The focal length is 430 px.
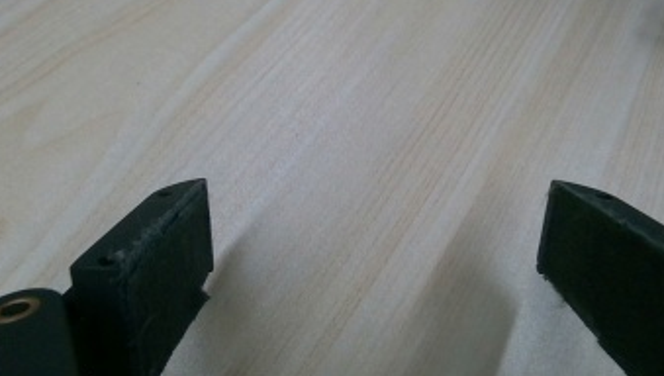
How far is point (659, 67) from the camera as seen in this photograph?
14.5 centimetres

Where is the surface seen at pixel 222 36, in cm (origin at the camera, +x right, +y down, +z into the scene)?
(-3.7, -5.1, 14.1)

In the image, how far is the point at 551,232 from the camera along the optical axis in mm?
91

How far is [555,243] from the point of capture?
0.293 ft

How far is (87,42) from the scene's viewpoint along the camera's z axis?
13.7 cm

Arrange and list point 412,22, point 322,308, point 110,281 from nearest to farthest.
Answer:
point 110,281
point 322,308
point 412,22

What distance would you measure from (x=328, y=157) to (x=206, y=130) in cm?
3.7

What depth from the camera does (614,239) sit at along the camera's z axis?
0.074 meters

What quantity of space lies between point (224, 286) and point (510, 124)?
0.098m

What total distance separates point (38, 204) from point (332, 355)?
8.7cm

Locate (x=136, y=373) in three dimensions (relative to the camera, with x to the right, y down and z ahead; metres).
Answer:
(-0.030, 0.029, 0.067)

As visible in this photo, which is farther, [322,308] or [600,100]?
[600,100]

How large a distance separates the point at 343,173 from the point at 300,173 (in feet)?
0.041

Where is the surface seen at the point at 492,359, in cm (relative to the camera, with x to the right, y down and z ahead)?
(3.9, 4.2, 10.4)

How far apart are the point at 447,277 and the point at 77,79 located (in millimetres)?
125

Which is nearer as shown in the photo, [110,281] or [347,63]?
[110,281]

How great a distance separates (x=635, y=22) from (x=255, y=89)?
142 millimetres

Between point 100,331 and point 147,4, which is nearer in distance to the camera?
point 100,331

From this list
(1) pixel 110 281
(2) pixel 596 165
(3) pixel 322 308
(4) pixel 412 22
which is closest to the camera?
(1) pixel 110 281

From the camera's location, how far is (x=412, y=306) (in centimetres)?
10.8

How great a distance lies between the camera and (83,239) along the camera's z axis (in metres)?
0.111

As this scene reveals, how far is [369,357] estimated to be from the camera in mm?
103

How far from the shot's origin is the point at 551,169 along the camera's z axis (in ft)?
0.414
